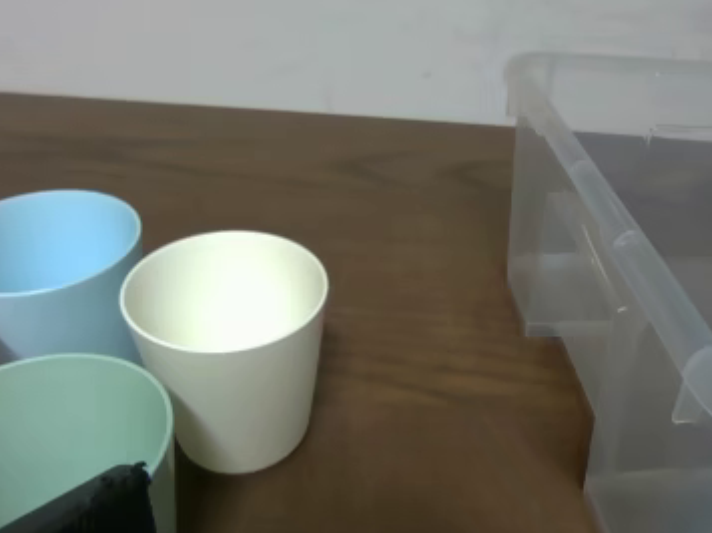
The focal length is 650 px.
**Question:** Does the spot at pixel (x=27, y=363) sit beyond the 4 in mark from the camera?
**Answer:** Yes.

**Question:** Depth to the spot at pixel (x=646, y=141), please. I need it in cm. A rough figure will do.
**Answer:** Around 36 cm.

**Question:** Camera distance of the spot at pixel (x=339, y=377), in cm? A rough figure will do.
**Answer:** Around 34 cm.

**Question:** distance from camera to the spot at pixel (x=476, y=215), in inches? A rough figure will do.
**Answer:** Around 19 in.

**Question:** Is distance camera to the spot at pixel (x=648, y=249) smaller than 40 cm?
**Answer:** Yes.

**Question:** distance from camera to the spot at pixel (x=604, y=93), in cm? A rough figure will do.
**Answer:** Around 34 cm.

